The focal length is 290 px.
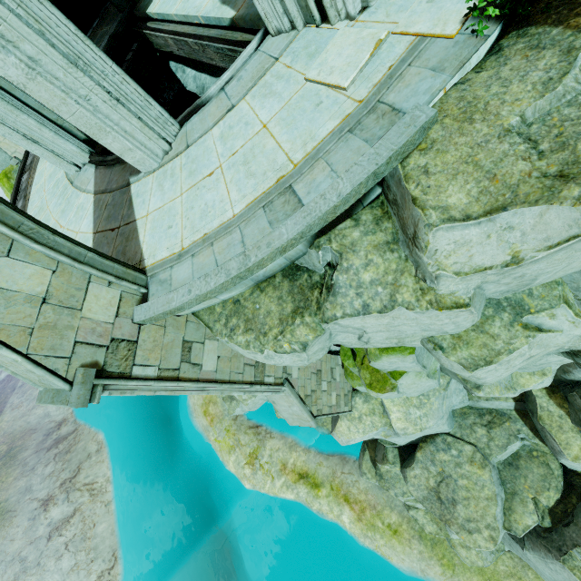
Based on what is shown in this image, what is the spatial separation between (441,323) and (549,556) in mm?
11125

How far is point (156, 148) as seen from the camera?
17.0 ft

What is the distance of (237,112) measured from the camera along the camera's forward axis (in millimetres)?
4590

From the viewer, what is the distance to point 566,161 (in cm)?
228

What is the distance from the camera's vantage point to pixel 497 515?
9.25 metres

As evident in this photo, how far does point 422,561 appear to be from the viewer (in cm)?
1309

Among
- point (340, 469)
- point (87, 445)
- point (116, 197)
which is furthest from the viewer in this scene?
point (87, 445)

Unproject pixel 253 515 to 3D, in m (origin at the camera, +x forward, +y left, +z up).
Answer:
(18.75, 2.37, -14.50)

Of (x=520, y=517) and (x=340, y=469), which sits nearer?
(x=520, y=517)

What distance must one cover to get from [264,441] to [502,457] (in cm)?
1298

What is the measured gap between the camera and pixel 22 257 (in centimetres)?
321

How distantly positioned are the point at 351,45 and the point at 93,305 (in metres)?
4.65

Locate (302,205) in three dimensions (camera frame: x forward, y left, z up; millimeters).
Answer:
(3352, -141, 979)

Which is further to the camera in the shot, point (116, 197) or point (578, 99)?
point (116, 197)

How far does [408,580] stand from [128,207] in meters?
19.6

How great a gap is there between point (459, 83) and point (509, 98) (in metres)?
0.56

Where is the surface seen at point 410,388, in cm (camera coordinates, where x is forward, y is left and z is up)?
(883, -366, -297)

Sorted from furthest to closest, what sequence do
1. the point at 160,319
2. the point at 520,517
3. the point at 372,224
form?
the point at 520,517, the point at 160,319, the point at 372,224

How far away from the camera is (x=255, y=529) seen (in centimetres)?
1842

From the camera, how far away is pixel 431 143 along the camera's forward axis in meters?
2.86

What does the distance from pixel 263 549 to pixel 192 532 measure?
862cm

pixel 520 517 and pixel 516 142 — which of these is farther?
pixel 520 517

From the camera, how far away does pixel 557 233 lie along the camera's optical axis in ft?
7.59
